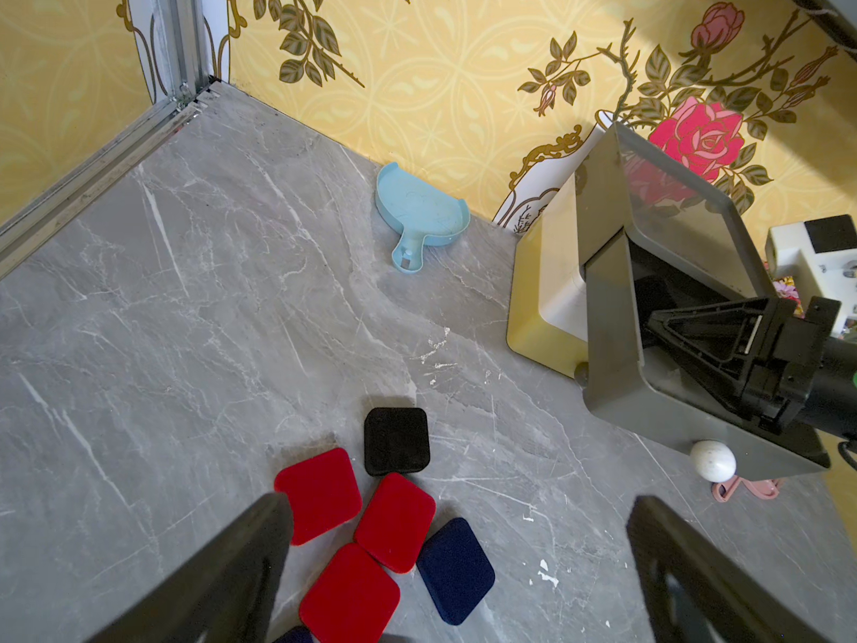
What sign is the white knob's horizontal offset from centre if rightward counts as positive, positive or negative?
Answer: positive
To approach the white knob from its side facing toward the gripper, should you come in from the right or left, in the camera's view?
Answer: left
